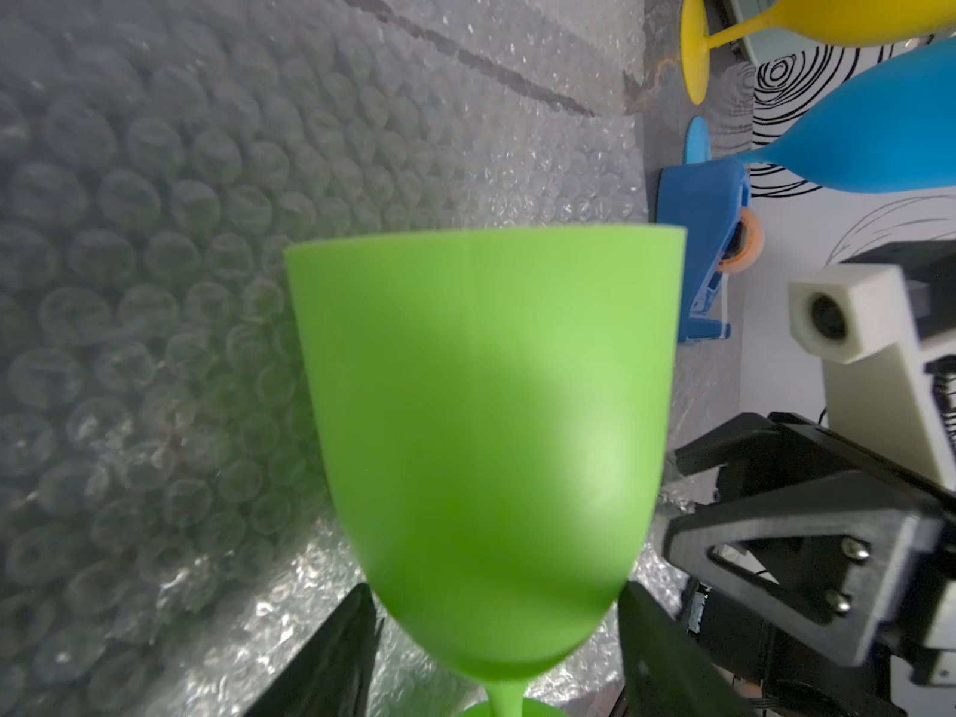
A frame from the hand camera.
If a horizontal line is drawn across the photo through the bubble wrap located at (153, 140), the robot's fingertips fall below it.
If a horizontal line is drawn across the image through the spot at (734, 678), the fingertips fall above it.
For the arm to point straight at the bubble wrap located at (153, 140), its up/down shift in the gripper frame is 9 centimetres up.
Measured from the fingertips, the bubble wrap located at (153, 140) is 11 centimetres away.
